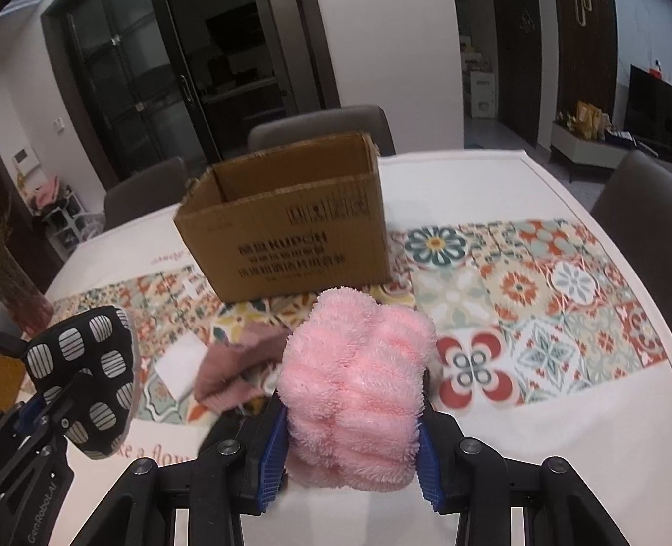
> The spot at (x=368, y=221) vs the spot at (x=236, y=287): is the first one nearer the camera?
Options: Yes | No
Yes
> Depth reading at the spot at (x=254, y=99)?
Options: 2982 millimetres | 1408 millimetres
2982 millimetres
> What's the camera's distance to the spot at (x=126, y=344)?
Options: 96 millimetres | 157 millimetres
157 millimetres
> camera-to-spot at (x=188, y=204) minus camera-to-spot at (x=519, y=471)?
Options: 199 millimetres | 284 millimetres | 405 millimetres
284 millimetres
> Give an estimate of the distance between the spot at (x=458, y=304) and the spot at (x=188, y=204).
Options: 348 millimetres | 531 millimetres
348 millimetres
